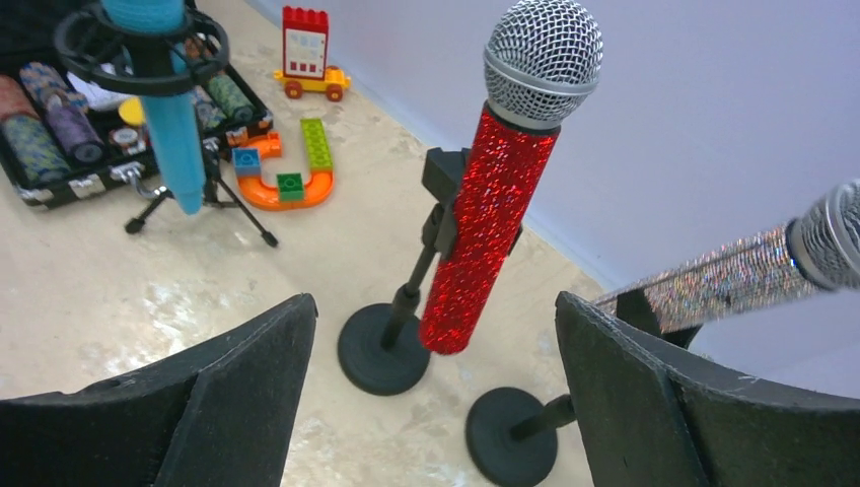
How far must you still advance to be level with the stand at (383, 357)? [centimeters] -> 17.2 cm
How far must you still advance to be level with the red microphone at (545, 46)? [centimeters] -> 9.7 cm
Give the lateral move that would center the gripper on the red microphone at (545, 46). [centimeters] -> 4.5 cm right
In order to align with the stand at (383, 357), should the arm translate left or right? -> left
